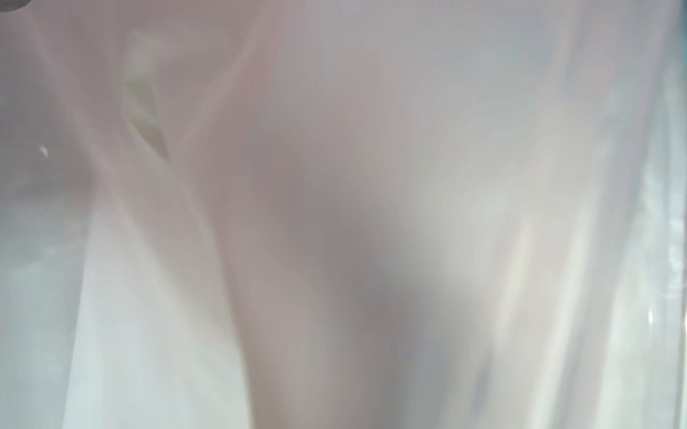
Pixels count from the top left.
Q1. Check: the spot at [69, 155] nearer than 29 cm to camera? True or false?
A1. true

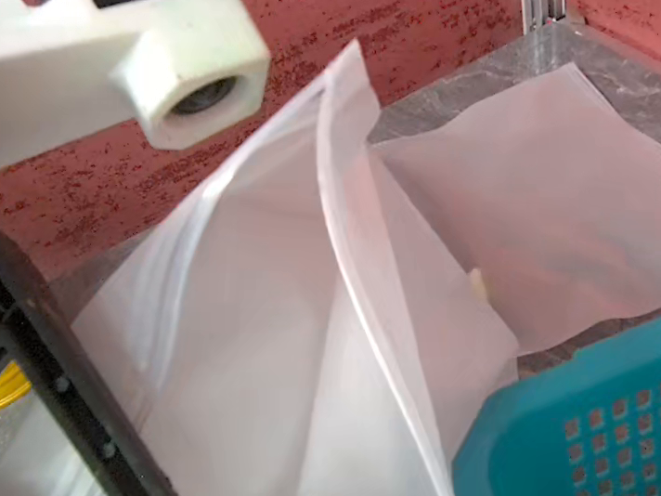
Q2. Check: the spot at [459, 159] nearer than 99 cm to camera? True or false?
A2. true

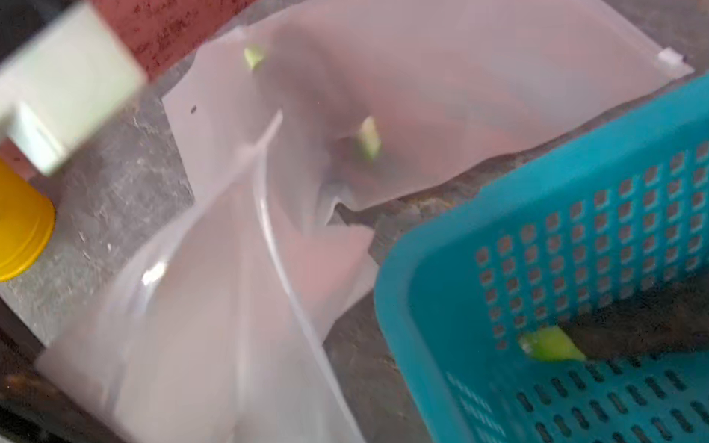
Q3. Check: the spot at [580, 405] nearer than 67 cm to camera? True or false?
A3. true

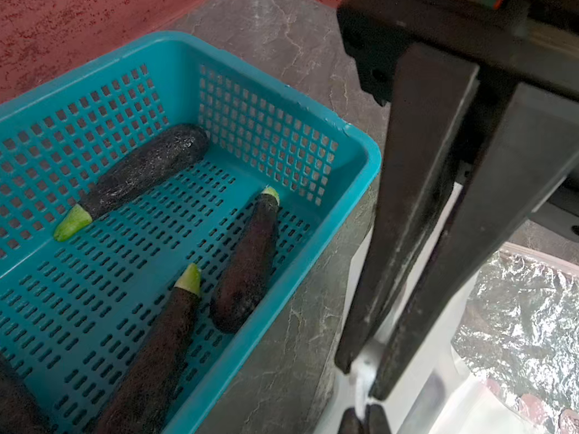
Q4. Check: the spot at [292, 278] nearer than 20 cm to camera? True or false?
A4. false

